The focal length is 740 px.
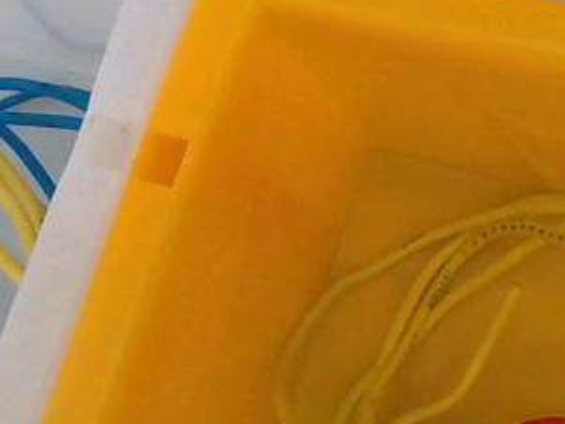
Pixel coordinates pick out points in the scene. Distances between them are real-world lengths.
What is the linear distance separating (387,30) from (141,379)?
5.8 cm

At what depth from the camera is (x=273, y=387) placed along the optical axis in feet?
0.506

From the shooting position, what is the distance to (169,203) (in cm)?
10.1

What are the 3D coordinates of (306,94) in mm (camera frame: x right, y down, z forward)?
(4, -20, 123)

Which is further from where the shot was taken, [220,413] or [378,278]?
[378,278]

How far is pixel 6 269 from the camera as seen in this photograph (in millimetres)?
127

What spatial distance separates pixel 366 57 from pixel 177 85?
0.028 m

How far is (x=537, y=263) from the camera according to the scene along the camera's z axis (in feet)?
0.502

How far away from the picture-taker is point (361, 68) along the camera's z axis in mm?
113

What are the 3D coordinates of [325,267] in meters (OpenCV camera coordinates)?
(0.010, 0.012, 0.163)

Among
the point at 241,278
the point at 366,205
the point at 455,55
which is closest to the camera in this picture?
the point at 455,55

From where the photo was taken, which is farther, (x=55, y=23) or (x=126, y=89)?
(x=55, y=23)

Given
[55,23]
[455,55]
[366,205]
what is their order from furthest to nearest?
[366,205] → [55,23] → [455,55]

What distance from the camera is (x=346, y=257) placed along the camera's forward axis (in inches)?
6.55

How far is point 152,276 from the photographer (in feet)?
0.330

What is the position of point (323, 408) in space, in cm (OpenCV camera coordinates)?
(0.9, 4.3, 16.2)

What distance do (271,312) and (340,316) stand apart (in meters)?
0.029

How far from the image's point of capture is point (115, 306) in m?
0.101

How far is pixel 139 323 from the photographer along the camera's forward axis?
10.0 centimetres

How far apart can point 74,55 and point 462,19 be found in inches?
3.43

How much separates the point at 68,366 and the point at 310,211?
58 millimetres

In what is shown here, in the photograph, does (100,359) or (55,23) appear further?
(55,23)
